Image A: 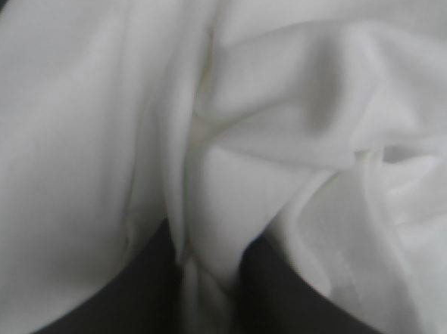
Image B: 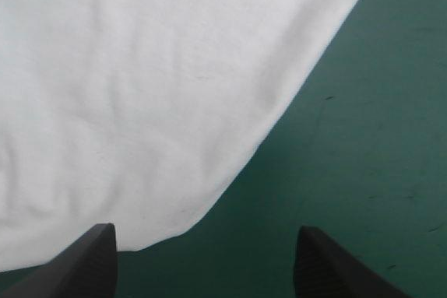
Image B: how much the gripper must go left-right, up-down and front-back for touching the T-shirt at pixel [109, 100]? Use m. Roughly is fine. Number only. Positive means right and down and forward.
[-0.05, -0.03, 0.09]

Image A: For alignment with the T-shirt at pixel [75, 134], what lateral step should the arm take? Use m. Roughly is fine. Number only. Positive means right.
-0.04

